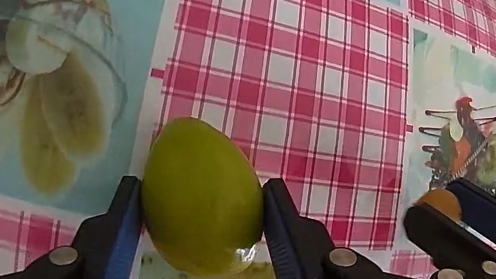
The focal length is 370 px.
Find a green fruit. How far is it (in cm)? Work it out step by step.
Location: (199, 185)
Opposite edges: (141, 196), (261, 196)
Size in pixels = 261 - 141 = 120 px
True size ~ 3.6 cm
Depth = focal length * true size / size in pixels = 370 * 3.6 / 120 = 11.1 cm
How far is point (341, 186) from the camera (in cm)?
14.8
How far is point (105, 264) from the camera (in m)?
0.075
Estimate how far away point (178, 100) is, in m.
0.140
